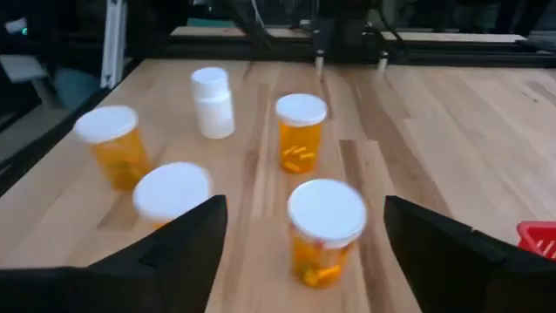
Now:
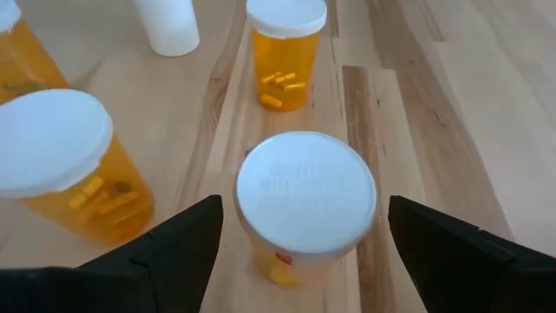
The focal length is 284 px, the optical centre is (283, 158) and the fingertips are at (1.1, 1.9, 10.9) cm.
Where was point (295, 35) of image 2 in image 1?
[308, 124]
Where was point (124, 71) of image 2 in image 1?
[184, 150]
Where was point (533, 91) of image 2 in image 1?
[479, 152]
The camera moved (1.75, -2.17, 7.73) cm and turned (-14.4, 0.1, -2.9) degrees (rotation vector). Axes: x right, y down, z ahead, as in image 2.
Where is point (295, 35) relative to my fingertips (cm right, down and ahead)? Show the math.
Same point in image 1: (308, 124)
Lens distortion: small
With the camera's turn undone = (308, 124) rotated by (14.4, -0.1, 2.9) degrees = (313, 49)
Shift in x = 313 - 295 = 18 px
Pixels from centre = 313 - 283 = 30 px
Depth = (focal length * move right - pixels from centre * move ahead) / shift = (284 * 1.75 - 30 * 7.73) / 18 = (497 - 231.9) / 18 = 265.1 / 18 = 14.7 cm
Right of the camera = (x - centre x) * depth / focal length = (295 - 283) * 14.7 / 284 = 0.6 cm
Down from the camera = (y - centre y) * depth / focal length = (35 - 158) * 14.7 / 284 = -6.4 cm
From the fingertips = (right, down, depth) - fingertips = (0.6, -6.4, 14.7) - (1.1, 1.9, 10.9) = (-0.5, -8.3, 3.8) cm
Between the fingers? no
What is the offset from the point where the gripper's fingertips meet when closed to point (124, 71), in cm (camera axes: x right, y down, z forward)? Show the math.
Same point in image 1: (184, 150)
Lens distortion: small
With the camera's turn undone = (184, 150) rotated by (14.4, -0.1, 2.9) degrees = (182, 71)
Shift in x = 182 - 124 = 58 px
Pixels from centre = 182 - 283 = -101 px
Depth = (focal length * move right - pixels from centre * move ahead) / shift = (284 * 1.75 - (-101) * 7.73) / 58 = (497 - (-780.73)) / 58 = 1277.73 / 58 = 22.0 cm
Right of the camera: about -12.4 cm
Down from the camera: about -6.9 cm
From the fingertips = (right, down, depth) - fingertips = (-12.4, -6.9, 22.0) - (1.1, 1.9, 10.9) = (-13.5, -8.8, 11.1) cm
Between the fingers? no
